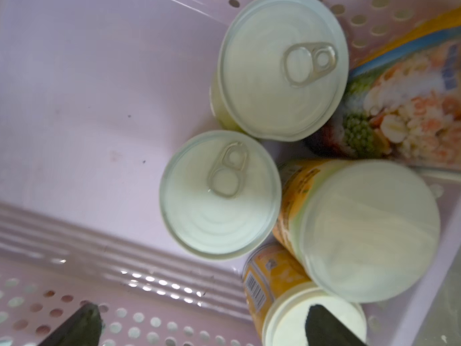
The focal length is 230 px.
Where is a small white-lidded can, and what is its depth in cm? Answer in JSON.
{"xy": [220, 189], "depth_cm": 13.8}
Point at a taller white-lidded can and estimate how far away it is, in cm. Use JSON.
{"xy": [277, 87], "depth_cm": 13.1}
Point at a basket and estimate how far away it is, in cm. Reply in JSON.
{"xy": [51, 87], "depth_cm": 17.8}
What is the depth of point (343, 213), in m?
0.118
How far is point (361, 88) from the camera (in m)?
0.122
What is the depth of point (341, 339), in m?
0.074
